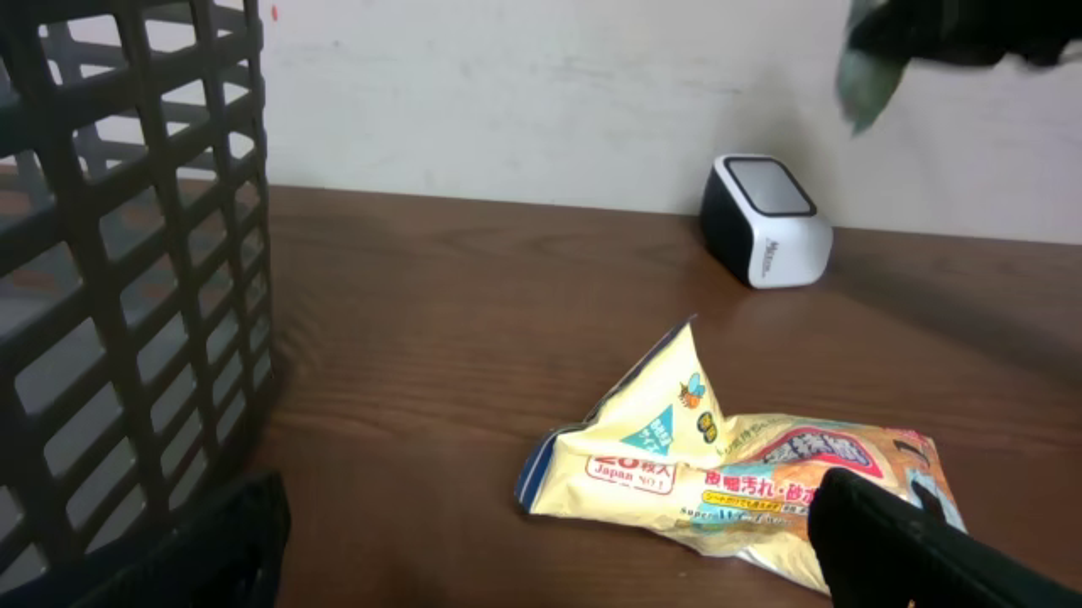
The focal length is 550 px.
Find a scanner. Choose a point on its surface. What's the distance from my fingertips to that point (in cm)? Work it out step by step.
Where the fingertips would meet: at (539, 499), depth ≈ 9.5 cm
Scanner: at (768, 220), depth ≈ 47.7 cm
Ahead = object depth − fingertip depth = 47.7 − 9.5 = 38.2 cm
Right of the fingertips ≈ 19.6 cm
Down from the fingertips ≈ -10.8 cm
Straight-line distance = √(ahead² + right² + down²) = √(38.2² + 19.6² + (-10.8)²) = 44.3 cm
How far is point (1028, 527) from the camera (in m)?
0.31
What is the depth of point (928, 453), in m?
0.29
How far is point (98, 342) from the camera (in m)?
0.15
